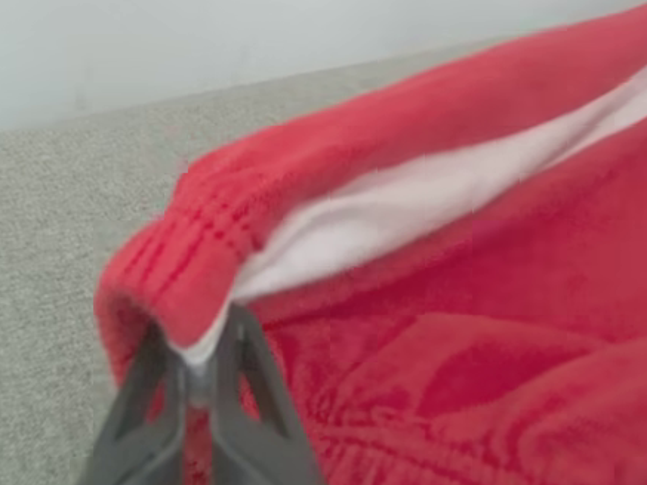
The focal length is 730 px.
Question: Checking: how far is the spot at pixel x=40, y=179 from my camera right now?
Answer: Approximately 22.5 cm.

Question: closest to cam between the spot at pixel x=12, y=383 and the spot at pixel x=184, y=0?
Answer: Pretty sure it's the spot at pixel x=12, y=383.

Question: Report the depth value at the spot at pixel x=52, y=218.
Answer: Roughly 20.5 cm.

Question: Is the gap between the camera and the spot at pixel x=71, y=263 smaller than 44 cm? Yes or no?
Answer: yes

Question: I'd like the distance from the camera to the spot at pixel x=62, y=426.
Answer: 14.0 cm from the camera.

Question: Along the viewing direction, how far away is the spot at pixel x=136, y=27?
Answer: It's roughly 41.0 cm from the lens.

